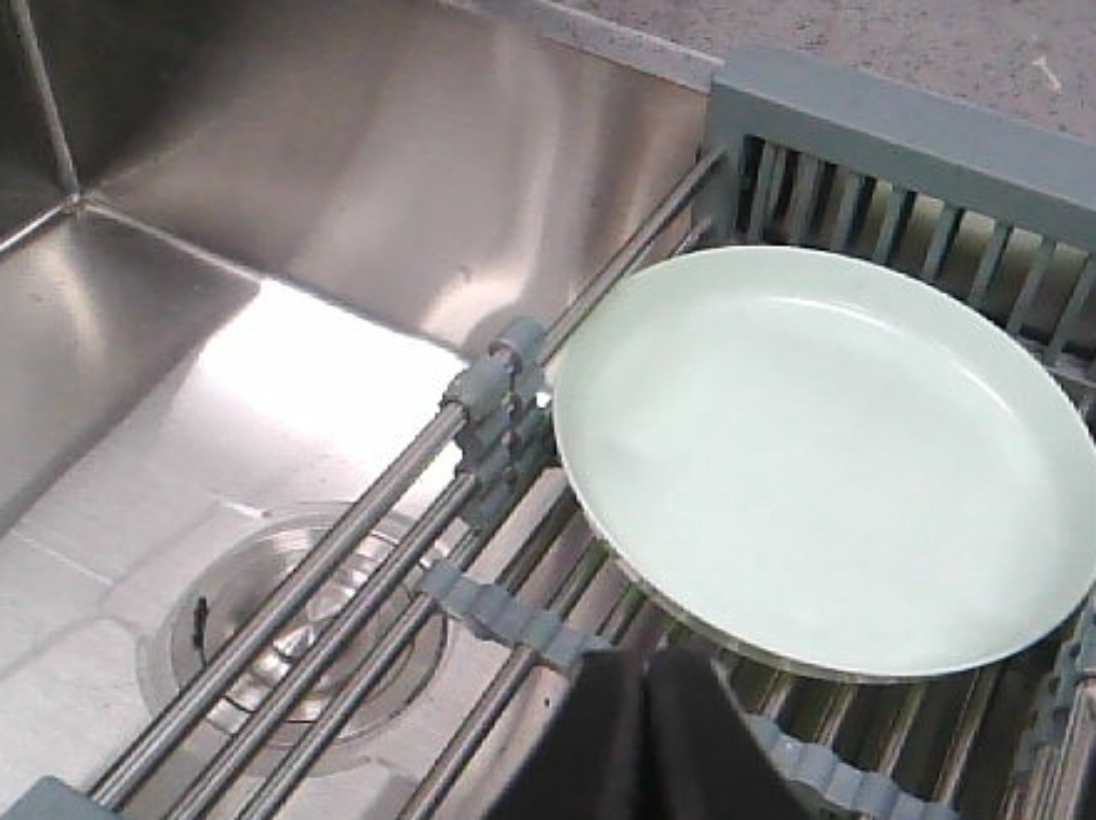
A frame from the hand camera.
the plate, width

17.1 centimeters

